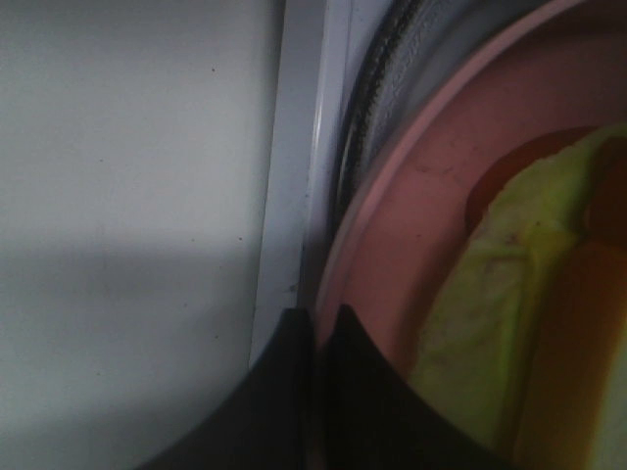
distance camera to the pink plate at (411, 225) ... 13.0 cm
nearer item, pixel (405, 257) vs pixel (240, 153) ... pixel (405, 257)
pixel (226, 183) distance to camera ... 17.8 cm
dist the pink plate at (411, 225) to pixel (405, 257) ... 0.9 cm
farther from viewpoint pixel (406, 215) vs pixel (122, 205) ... pixel (122, 205)
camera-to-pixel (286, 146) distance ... 15.1 cm
